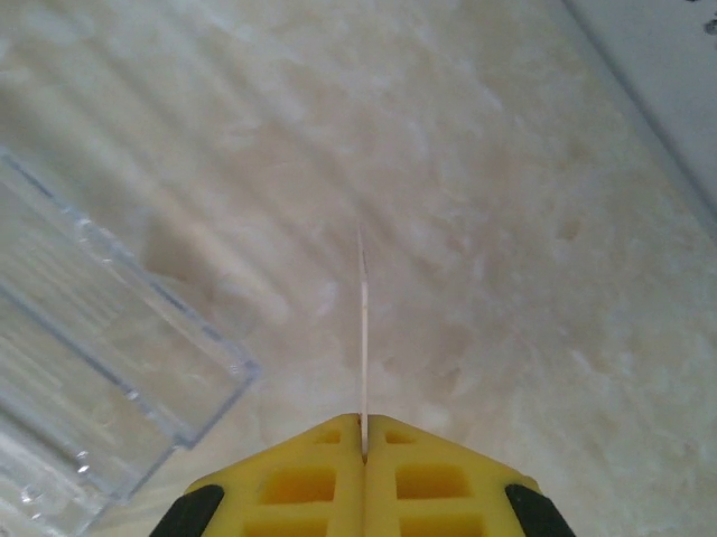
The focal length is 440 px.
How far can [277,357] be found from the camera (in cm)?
19.6

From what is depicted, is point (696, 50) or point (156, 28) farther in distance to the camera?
point (696, 50)

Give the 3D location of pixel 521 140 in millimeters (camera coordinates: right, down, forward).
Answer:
(91, -75, 246)

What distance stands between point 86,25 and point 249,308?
0.137m

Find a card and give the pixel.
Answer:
(364, 323)

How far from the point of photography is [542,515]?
5.6cm

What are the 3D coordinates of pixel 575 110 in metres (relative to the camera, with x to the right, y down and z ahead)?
(0.129, -0.097, 0.260)

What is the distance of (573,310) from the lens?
0.812ft

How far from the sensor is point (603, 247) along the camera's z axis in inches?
10.15

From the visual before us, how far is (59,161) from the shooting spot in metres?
0.176

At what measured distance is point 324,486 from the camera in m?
0.071

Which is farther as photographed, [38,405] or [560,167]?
[560,167]

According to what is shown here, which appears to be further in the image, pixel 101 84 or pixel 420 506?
pixel 101 84

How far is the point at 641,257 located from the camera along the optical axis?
26.6 centimetres

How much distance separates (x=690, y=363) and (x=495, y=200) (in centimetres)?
16.7

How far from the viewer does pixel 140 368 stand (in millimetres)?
179

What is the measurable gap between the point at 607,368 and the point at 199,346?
22.2cm

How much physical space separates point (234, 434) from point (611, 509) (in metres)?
0.213
